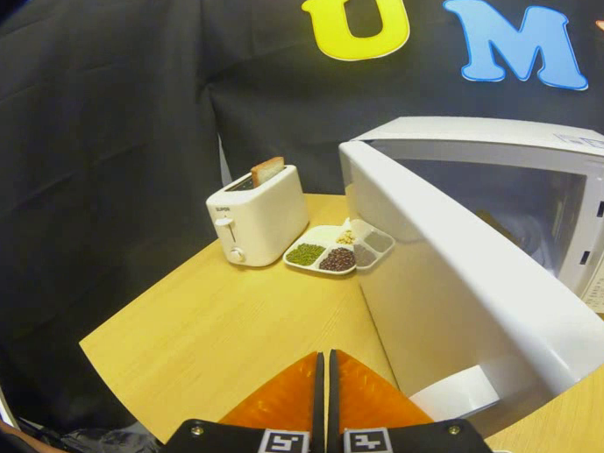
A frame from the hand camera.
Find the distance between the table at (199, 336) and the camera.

39.2 cm.

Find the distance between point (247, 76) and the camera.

81.1 cm.

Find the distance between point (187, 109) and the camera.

85.3 cm.

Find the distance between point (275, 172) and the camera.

55.3 cm.

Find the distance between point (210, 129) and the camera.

94.6 cm.

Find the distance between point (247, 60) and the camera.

78.3 cm.

